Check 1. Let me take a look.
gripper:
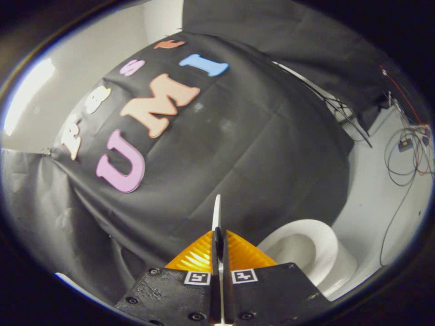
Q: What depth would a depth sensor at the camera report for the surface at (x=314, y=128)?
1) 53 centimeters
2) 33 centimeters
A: 1
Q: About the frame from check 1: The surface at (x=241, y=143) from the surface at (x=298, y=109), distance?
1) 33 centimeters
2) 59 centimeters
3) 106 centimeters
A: 1
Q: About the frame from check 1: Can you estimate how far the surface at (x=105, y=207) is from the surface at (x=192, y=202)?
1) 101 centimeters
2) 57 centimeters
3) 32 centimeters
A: 2
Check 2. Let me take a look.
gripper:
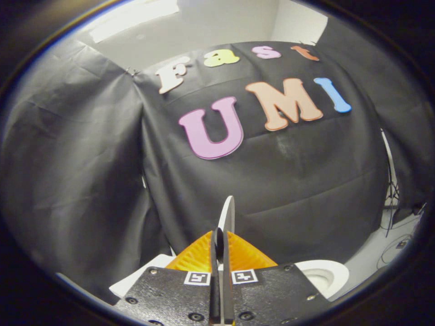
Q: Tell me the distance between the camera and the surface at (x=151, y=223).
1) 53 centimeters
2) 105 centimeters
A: 1
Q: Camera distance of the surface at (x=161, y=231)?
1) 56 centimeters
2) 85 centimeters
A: 1
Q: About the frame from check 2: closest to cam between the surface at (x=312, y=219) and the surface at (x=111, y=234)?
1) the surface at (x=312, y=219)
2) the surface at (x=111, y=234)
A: 2
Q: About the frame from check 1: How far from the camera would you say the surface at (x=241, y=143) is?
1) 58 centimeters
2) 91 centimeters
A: 1
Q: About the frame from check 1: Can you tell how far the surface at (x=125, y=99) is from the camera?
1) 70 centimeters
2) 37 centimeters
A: 1
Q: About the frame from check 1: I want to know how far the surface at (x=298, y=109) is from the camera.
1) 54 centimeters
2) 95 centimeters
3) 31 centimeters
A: 1
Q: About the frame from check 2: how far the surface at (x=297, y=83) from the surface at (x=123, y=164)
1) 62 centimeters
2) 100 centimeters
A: 2
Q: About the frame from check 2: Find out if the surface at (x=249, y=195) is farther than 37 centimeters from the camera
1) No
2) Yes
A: 2
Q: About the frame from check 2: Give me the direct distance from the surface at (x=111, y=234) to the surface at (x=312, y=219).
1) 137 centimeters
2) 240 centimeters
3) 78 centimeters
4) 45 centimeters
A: 3
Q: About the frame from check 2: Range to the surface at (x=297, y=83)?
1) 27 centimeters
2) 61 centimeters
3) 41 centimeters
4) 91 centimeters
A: 2
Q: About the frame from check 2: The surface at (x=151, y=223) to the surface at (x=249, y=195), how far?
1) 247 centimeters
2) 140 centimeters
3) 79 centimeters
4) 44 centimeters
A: 4
